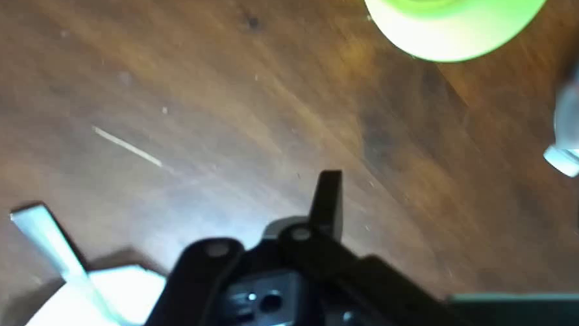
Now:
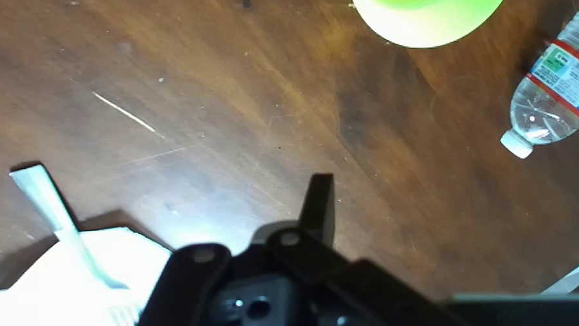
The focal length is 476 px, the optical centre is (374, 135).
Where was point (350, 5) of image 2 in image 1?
[368, 18]
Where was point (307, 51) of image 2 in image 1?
[323, 71]
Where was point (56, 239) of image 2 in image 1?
[63, 281]
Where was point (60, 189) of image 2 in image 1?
[65, 230]
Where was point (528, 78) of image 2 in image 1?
[574, 86]
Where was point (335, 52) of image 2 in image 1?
[354, 70]
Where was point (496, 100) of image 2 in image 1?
[539, 113]
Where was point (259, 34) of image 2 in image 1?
[269, 55]
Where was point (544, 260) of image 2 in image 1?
out of view
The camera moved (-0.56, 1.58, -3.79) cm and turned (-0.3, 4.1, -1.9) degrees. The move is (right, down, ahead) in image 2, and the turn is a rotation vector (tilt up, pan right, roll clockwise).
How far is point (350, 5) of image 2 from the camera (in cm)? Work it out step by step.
Match in image 1: (368, 18)
Lens distortion: small
Corrected for the turn = (368, 18) rotated by (0.3, -4.1, 1.9) degrees = (338, 14)
Shift in x = 338 - 350 = -12 px
Pixels from centre = 338 - 374 = -36 px
Depth = (focal length · move right - pixels from centre · move ahead) / shift = (476 · (-0.56) - (-36) · (-3.79)) / (-12) = (-266.56 - 136.44) / (-12) = -403 / (-12) = 33.6 cm
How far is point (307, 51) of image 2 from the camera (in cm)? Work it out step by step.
Match in image 1: (323, 71)
Lens distortion: small
Corrected for the turn = (323, 71) rotated by (0.3, -4.1, 1.9) degrees = (290, 66)
Shift in x = 290 - 307 = -17 px
Pixels from centre = 290 - 374 = -84 px
Depth = (focal length · move right - pixels from centre · move ahead) / shift = (476 · (-0.56) - (-84) · (-3.79)) / (-17) = (-266.56 - 318.36) / (-17) = -584.92 / (-17) = 34.4 cm
